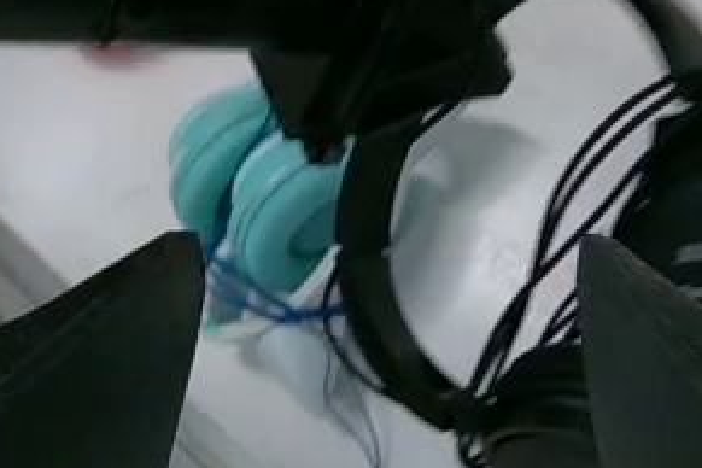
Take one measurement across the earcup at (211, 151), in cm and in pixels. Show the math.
Physical span ≈ 7.1 cm
Opposite edges: (176, 216), (247, 87)
Apparent span = √((247 - 176)² + (216 - 87)²) = 147 px
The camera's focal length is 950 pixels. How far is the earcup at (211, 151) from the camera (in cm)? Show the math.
Depth = focal length · physical span / apparent span = 950 · 7.1 / 147 = 45.9 cm
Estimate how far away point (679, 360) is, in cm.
9.3
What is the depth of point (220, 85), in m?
0.57
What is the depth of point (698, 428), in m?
0.09
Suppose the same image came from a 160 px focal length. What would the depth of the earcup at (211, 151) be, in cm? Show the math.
Depth = focal length · physical span / apparent span = 160 · 7.1 / 147 = 7.7 cm
